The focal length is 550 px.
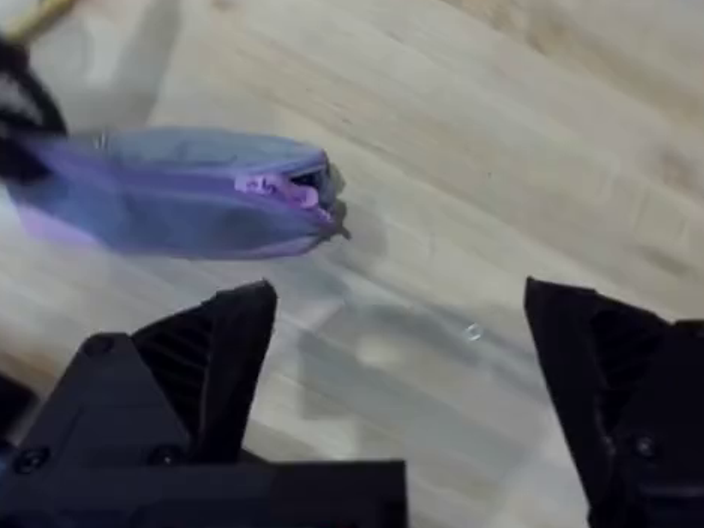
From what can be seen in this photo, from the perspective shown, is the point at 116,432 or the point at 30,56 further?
the point at 30,56

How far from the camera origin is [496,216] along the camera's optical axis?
429 mm

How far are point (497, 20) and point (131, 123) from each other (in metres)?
0.299

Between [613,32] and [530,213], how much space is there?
16.8 cm

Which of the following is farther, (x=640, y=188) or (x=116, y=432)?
(x=640, y=188)

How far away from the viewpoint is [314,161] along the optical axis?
1.146 feet

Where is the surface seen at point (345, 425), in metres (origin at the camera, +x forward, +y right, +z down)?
(0.421, -0.004, 0.123)

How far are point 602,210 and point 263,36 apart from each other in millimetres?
304

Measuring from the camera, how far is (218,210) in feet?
1.111

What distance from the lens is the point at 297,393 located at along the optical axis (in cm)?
42.2

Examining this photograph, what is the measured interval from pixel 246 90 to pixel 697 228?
379mm

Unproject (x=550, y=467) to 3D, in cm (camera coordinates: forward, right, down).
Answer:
(42.2, 15.5, 16.0)

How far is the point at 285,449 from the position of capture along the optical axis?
0.420 m

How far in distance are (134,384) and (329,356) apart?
0.974 ft

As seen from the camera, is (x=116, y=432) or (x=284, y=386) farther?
(x=284, y=386)

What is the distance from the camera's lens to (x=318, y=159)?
1.158 ft

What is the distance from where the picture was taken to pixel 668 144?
16.98 inches

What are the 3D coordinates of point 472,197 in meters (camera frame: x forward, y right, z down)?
(0.429, 0.095, -0.053)

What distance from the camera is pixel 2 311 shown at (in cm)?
42.2

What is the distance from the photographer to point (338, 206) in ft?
1.405

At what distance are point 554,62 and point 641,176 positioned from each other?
0.117 metres
